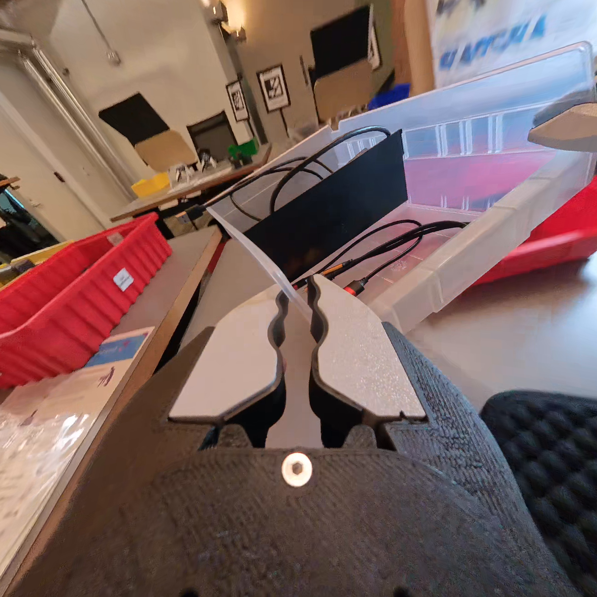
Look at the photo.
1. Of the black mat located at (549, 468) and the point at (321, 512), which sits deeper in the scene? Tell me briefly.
The black mat located at (549, 468) sits farther back.
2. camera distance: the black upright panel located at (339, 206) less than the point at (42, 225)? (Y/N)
Y
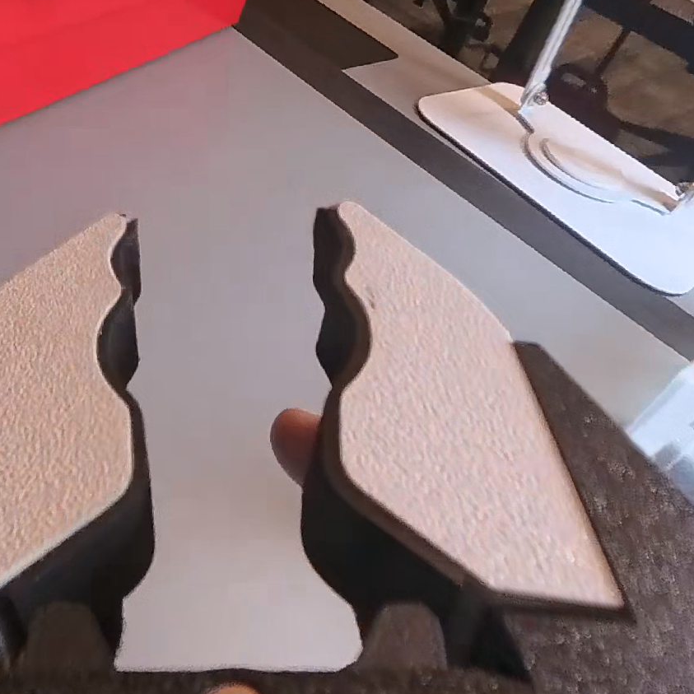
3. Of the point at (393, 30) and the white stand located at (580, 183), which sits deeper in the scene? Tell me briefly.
The point at (393, 30) sits farther back.
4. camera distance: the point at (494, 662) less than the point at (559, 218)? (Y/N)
Y
